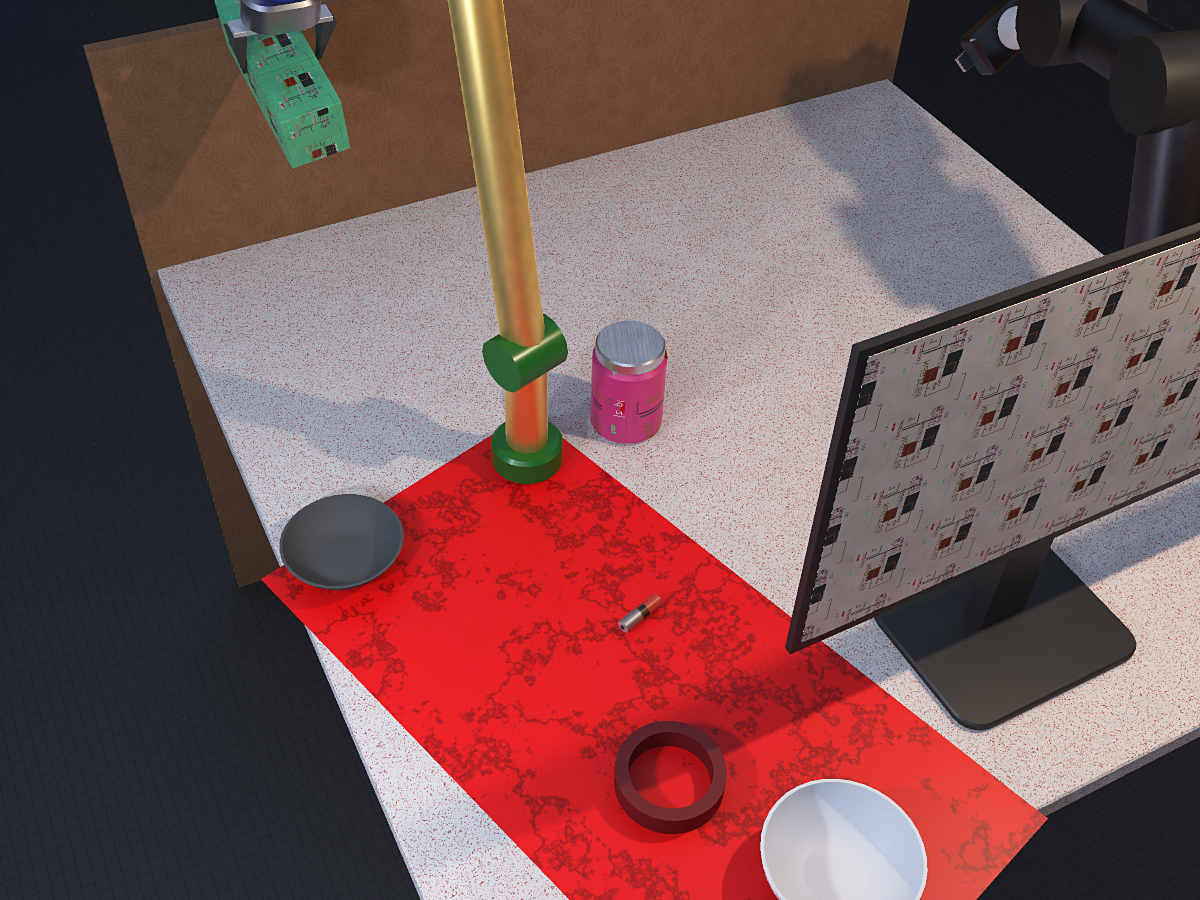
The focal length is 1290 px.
| the monitor at 1005,474 to the jar at 628,382 dist | 1.5 ft |
| farthest of the monitor at 1005,474 and the jar at 628,382 | the jar |
| measured depth of the point at 815,476 | 4.7 ft |
| the point at 899,505 depth estimate | 3.3 ft |
| range to the box at 291,92 | 4.4 ft |
| additional distance the point at 559,451 beyond the point at 798,798 | 0.9 ft |
| depth order the point at 978,618 vs the point at 1035,445 - farther | the point at 978,618 |
